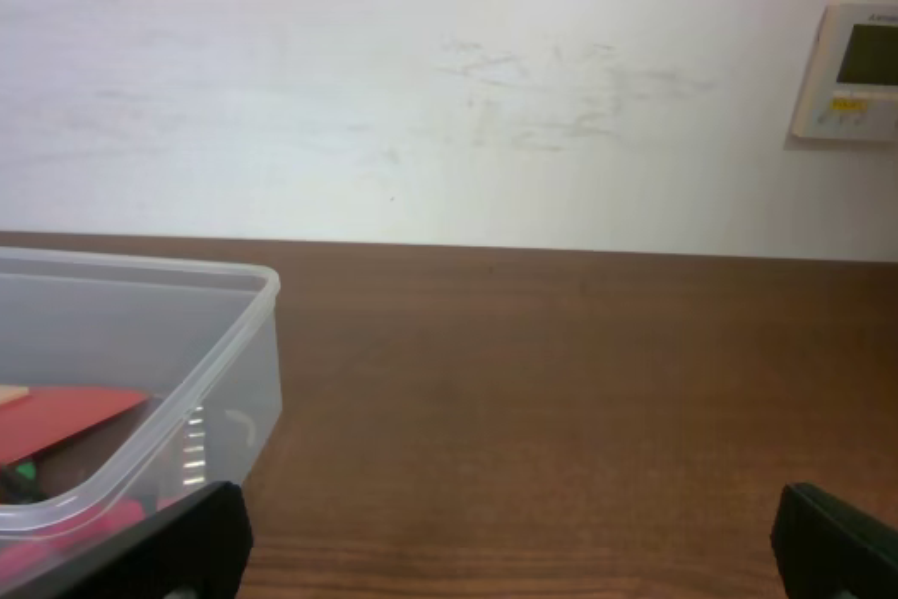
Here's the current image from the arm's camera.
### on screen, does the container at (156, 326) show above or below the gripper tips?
Above.

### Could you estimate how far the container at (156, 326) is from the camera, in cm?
Approx. 35.1 centimeters.

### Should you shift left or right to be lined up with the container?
Left.

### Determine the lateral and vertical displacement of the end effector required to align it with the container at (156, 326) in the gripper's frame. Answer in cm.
Left 22.5 centimeters, down 8.6 centimeters.

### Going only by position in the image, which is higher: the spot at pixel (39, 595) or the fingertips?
The fingertips.

